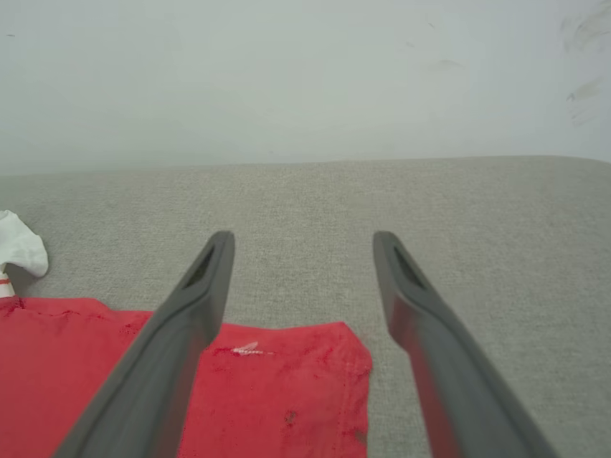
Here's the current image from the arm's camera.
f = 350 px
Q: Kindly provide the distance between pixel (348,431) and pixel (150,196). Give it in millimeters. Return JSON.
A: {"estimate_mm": 313}
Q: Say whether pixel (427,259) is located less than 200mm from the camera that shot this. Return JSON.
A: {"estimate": false}
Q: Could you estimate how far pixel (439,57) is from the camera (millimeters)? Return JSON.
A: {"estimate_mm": 486}
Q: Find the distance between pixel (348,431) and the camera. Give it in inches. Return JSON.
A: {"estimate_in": 7.3}
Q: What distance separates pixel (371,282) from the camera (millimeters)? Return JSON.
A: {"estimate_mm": 263}
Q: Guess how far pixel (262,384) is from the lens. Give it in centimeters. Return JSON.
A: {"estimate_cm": 20.3}
